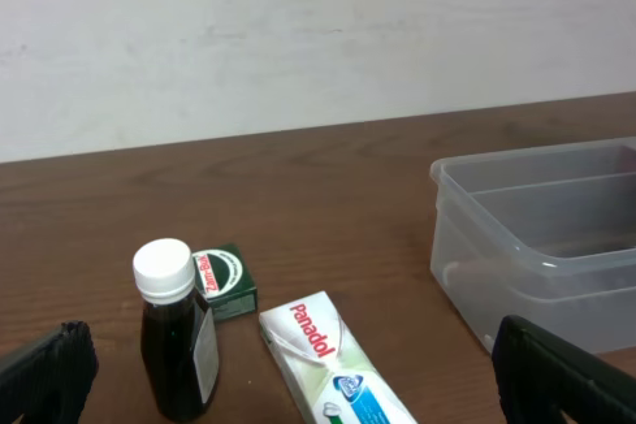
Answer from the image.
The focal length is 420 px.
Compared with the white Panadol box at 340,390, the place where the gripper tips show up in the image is higher.
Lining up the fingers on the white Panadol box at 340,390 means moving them 3.1 cm to the right and 13.0 cm down.
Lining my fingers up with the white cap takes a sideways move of 5.8 cm to the left.
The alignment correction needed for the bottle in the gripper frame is 5.5 cm to the left and 9.7 cm down.
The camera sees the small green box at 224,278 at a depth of 32.1 cm.
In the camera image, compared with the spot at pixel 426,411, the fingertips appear higher.
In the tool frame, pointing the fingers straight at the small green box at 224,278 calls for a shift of 4.5 cm to the left and 12.9 cm down.
